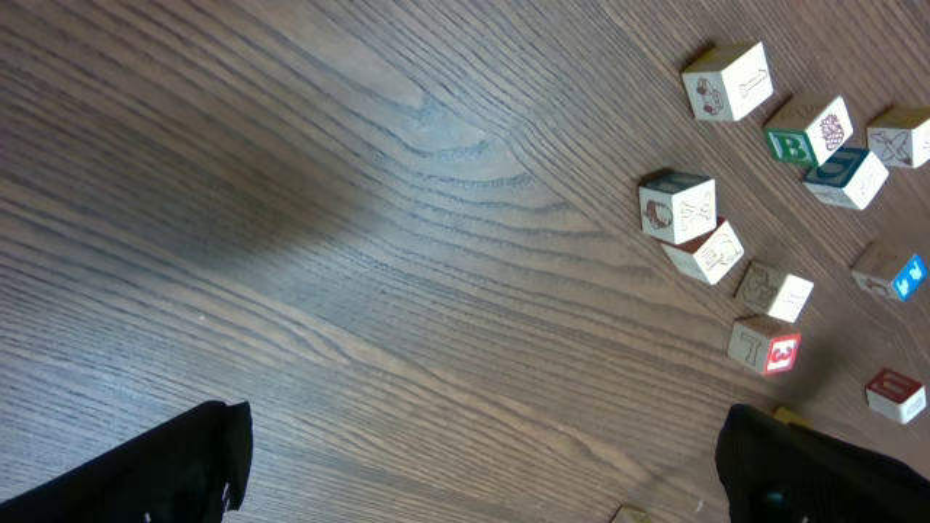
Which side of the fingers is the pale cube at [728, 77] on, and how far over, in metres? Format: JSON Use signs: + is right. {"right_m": 0.139}
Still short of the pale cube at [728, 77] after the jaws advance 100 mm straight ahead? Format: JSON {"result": true}
